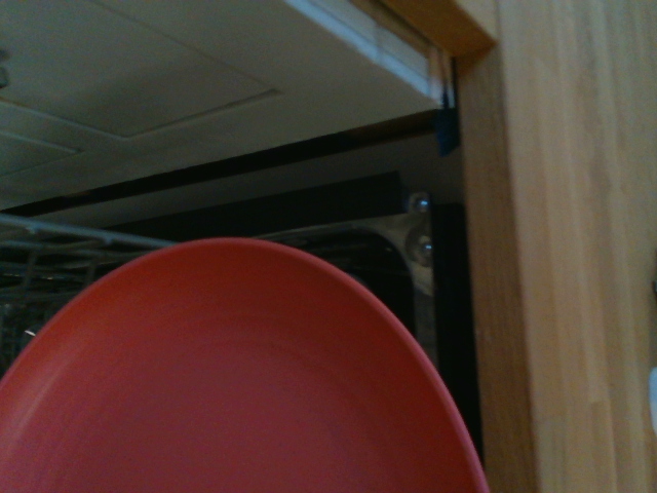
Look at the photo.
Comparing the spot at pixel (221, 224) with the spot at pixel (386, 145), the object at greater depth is the spot at pixel (221, 224).
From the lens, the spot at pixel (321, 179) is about 0.412 meters away.
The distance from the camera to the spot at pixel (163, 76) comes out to 0.294 meters.
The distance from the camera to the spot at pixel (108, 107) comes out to 0.331 meters.
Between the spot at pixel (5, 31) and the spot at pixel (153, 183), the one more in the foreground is the spot at pixel (5, 31).
